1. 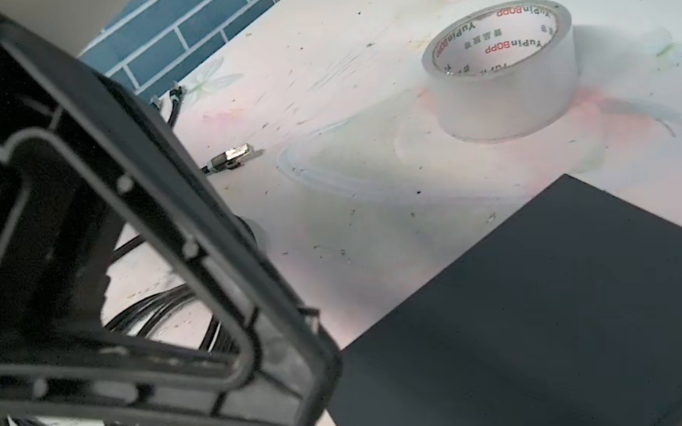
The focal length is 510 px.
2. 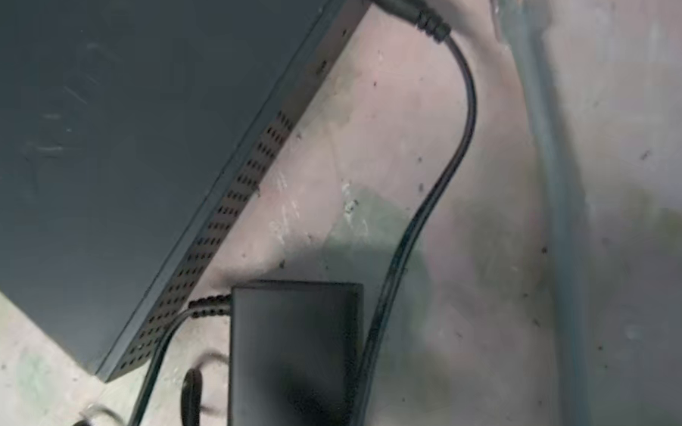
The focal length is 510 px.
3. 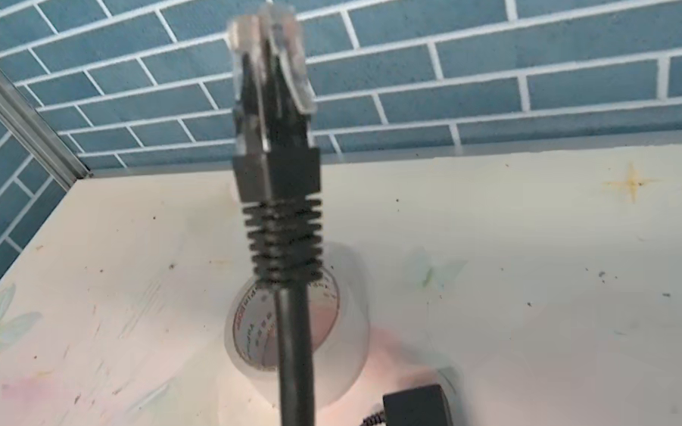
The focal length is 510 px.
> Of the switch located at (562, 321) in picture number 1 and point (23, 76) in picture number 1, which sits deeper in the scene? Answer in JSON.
{"answer": "switch located at (562, 321) in picture number 1"}
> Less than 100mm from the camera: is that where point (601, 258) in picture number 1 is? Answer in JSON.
{"answer": false}
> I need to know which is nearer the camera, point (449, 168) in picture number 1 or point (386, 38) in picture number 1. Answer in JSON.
{"answer": "point (449, 168) in picture number 1"}
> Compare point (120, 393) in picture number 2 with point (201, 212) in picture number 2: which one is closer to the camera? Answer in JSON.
{"answer": "point (201, 212) in picture number 2"}
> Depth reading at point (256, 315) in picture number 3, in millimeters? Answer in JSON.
{"answer_mm": 381}
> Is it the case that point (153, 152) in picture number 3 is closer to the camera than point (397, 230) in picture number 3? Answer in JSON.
{"answer": false}
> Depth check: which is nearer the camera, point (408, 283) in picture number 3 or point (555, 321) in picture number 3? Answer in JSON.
{"answer": "point (555, 321) in picture number 3"}
